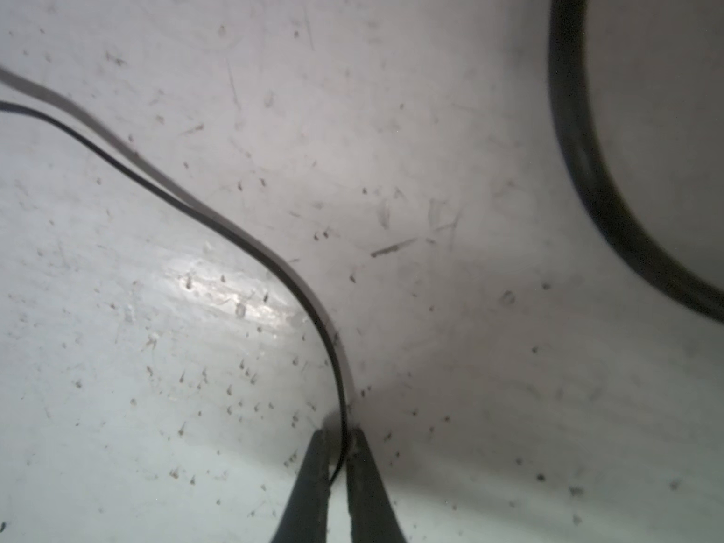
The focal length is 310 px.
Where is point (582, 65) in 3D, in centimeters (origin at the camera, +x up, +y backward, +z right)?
(3.7, -6.3, 4.2)

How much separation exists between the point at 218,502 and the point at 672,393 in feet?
0.453

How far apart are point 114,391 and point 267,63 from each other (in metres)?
0.104

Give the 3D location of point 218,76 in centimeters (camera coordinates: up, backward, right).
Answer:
(4.4, -7.2, -3.5)

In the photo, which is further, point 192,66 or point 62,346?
point 62,346

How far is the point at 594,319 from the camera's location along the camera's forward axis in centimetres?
8.4

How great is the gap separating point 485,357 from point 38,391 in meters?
0.144

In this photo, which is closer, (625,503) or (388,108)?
(388,108)

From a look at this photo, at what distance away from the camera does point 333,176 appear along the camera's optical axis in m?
0.077

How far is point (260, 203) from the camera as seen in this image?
80 millimetres

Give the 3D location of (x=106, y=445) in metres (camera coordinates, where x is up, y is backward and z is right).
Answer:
(-0.056, -0.103, -0.088)

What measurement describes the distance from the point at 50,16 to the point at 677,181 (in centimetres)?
15.2

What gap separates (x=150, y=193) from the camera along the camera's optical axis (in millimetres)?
80

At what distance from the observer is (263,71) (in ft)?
0.236

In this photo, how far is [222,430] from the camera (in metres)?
0.098

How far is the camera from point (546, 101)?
7.2cm

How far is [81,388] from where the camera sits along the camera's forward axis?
97mm

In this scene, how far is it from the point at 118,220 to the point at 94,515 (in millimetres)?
108

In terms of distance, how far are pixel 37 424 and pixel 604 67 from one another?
0.191m

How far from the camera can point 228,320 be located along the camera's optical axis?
8.8cm
